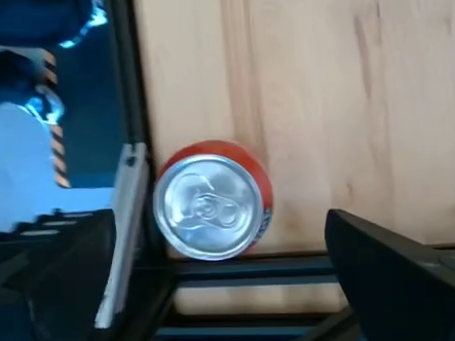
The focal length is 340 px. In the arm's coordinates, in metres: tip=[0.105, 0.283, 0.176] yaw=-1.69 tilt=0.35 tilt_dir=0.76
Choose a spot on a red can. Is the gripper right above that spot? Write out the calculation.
Red can: pixel (213, 195)
Where the gripper would land: (246, 192)
Gap right in the picture ≈ -0.016 m
Gap up in the picture ≈ -0.002 m
Picture right, in the arm's axes = (cos(yaw), sin(yaw)) = (cos(-1.69), sin(-1.69)) = (-0.119, -0.993)
Picture up, in the arm's axes = (-sin(yaw), cos(yaw)) = (0.993, -0.119)
Move = gap right × picture right + gap up × picture up = -0.016 × (-0.119, -0.993) + (-0.002) × (0.993, -0.119) = (0.000, 0.016) m
New position = tip + move = (0.105, 0.283) + (0.000, 0.016) = (0.105, 0.299) m
Distance to move = √(0.000² + 0.016²) = 0.016 m
Lined up (within 0.02 m)? 0.016 < 0.02, so yes
